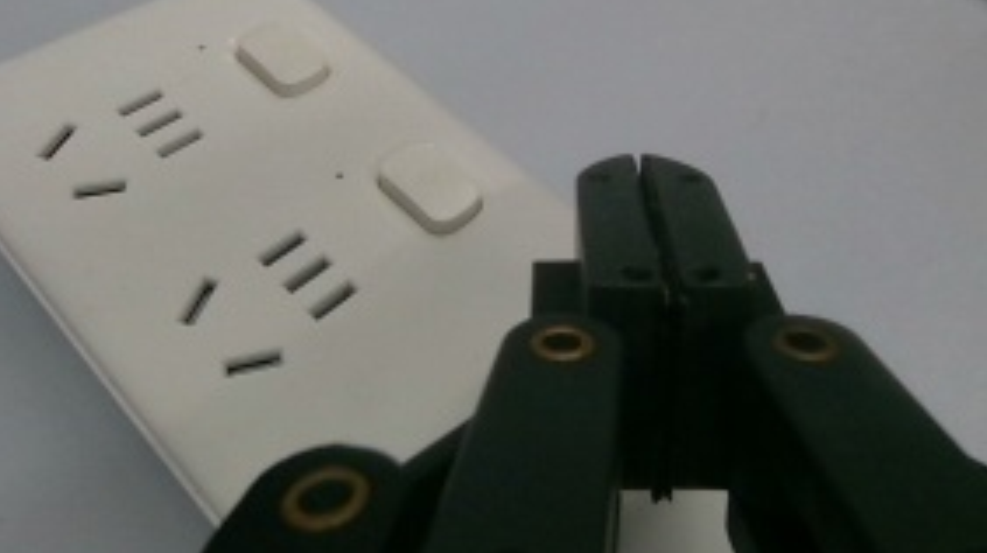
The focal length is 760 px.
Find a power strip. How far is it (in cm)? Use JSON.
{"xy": [267, 232], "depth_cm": 12.1}
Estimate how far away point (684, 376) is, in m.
0.079
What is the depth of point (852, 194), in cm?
18.3
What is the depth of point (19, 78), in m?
0.134
